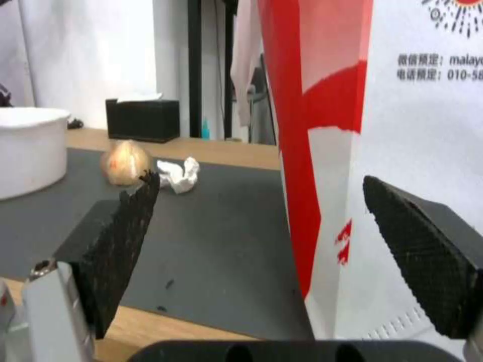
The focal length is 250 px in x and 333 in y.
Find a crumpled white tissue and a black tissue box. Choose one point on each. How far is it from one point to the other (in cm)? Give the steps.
Crumpled white tissue: pixel (179, 174), depth ~ 43.6 cm
Black tissue box: pixel (143, 119), depth ~ 81.5 cm
Gap across the image ~ 26.0 cm
Depth gap = 81.5 - 43.6 = 37.9 cm
Distance = sqrt(gap across the image**2 + depth gap**2) = sqrt(26.0**2 + 37.9**2) = 46.0 cm
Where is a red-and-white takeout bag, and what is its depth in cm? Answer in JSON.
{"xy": [393, 125], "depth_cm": 14.6}
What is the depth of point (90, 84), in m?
0.957
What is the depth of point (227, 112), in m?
1.601
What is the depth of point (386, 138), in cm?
14.8
